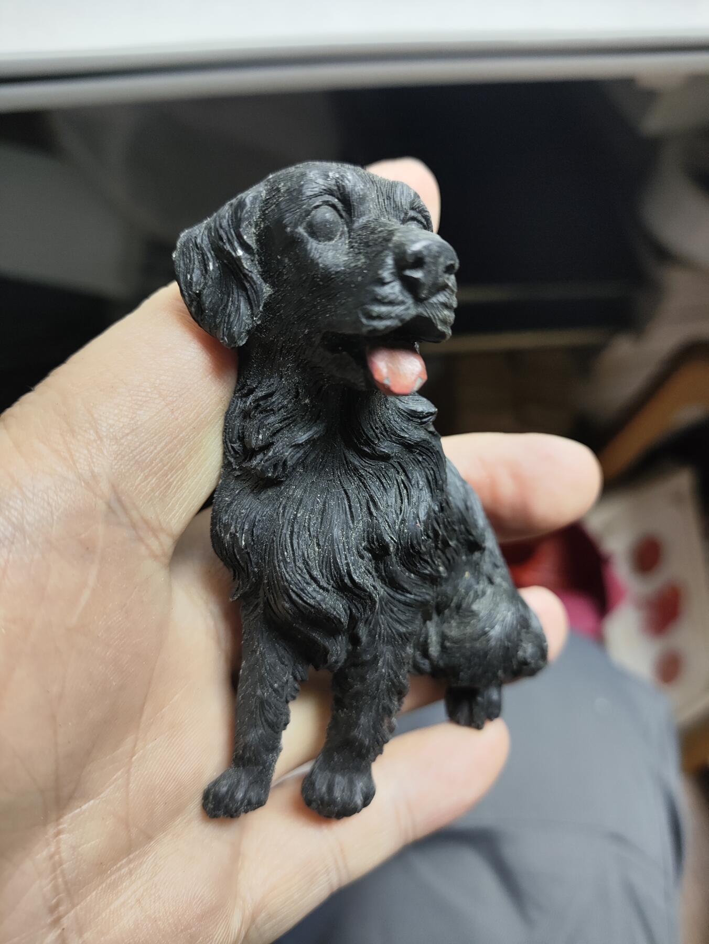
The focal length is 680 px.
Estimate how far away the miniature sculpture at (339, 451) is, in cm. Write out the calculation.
Edges: (319, 161), (356, 814)
True size: about 11.1 cm
Size in pixels = sqrt((356 - 319)^2 + (814 - 161)^2) = 654 px
Depth = focal length * true size / size in pixels = 680 * 11.1 / 654 = 11.5 cm
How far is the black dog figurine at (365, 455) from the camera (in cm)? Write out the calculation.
Edges: (312, 161), (353, 815)
True size: about 11.1 cm
Size in pixels = sqrt((353 - 312)^2 + (815 - 161)^2) = 655 px
Depth = focal length * true size / size in pixels = 680 * 11.1 / 655 = 11.5 cm
